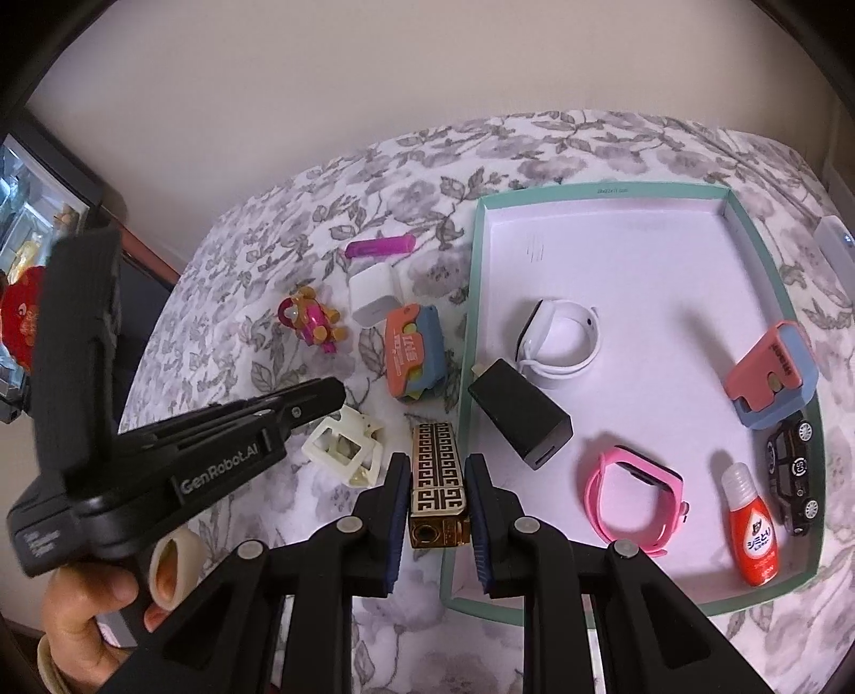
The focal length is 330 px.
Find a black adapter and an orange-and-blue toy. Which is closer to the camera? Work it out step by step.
Black adapter: at (527, 415), depth ≈ 15.2 cm
Orange-and-blue toy: at (417, 369), depth ≈ 21.8 cm
Comparison: 15.2 < 21.8
Answer: black adapter
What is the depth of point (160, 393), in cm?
43.4
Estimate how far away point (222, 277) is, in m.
0.48
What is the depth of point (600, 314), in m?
0.20
